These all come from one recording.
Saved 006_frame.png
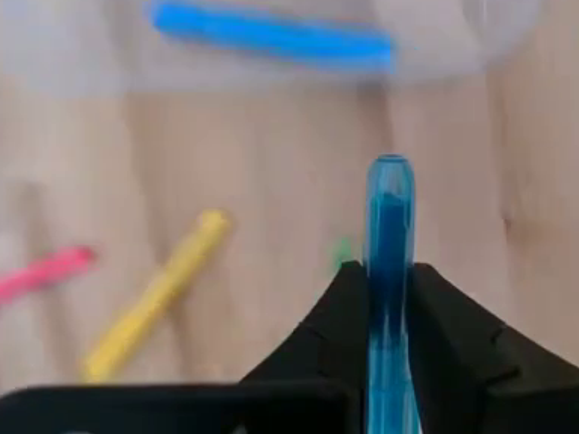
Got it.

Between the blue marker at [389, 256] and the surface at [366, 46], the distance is 14.3 centimetres.
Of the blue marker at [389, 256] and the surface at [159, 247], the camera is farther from the surface at [159, 247].
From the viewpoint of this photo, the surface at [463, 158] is 22.2 centimetres away.
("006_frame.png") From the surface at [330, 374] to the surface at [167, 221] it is 22.8 centimetres.
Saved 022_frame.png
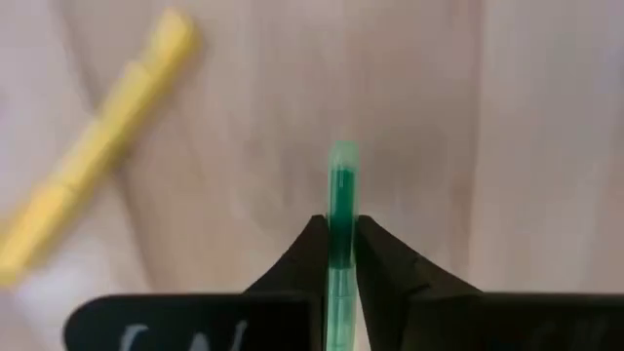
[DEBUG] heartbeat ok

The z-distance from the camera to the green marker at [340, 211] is 9.5 centimetres.
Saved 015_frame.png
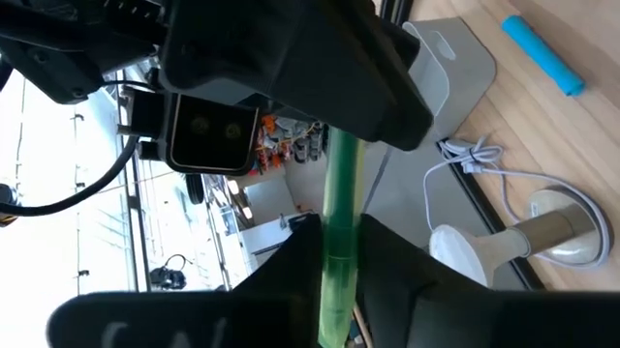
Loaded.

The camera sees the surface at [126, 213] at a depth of 322.1 centimetres.
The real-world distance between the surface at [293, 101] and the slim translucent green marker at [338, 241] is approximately 4.4 centimetres.
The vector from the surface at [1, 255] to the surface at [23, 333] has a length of 58.6 centimetres.
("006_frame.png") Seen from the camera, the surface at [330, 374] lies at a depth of 6.1 centimetres.
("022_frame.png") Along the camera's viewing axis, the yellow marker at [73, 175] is 11.4 centimetres out.
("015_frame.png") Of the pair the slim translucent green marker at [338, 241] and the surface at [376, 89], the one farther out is the slim translucent green marker at [338, 241].
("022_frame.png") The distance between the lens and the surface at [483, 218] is 12.1 centimetres.
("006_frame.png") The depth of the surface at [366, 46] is 21.3 centimetres.
